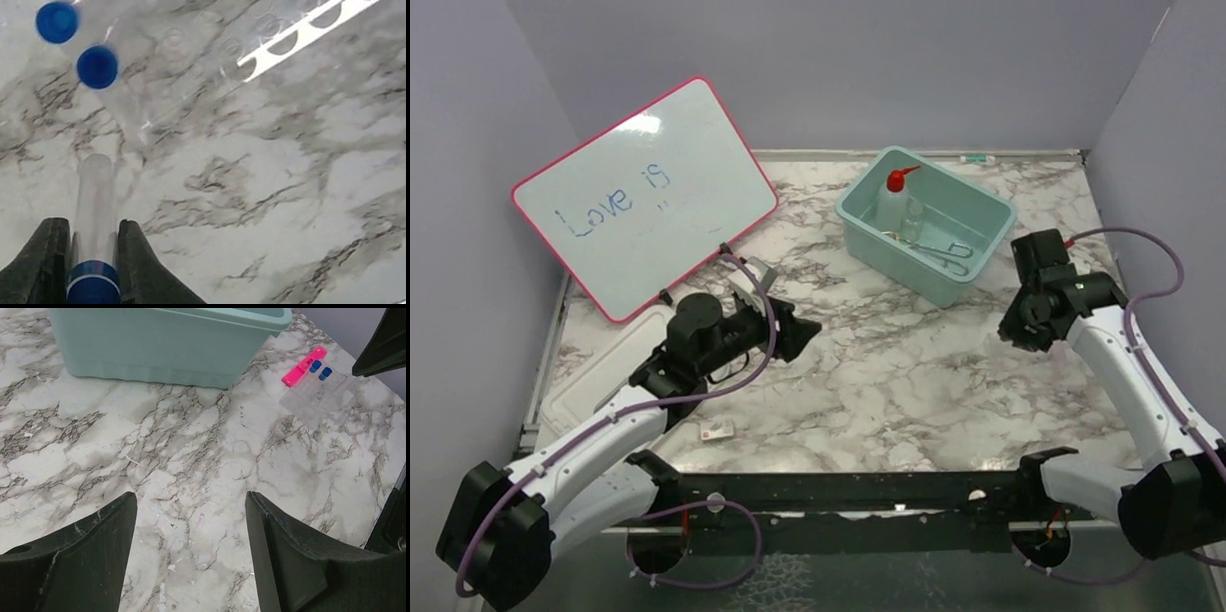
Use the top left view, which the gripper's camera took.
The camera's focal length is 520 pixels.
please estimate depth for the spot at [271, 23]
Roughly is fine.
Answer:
251 millimeters
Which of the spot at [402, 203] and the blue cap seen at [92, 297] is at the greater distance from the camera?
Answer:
the spot at [402, 203]
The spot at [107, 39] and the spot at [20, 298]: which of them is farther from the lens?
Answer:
the spot at [107, 39]
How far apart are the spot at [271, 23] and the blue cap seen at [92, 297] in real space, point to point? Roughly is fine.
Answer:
177 millimeters
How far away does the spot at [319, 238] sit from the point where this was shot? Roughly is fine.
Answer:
299 millimeters
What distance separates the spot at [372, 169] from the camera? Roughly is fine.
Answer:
284 millimeters
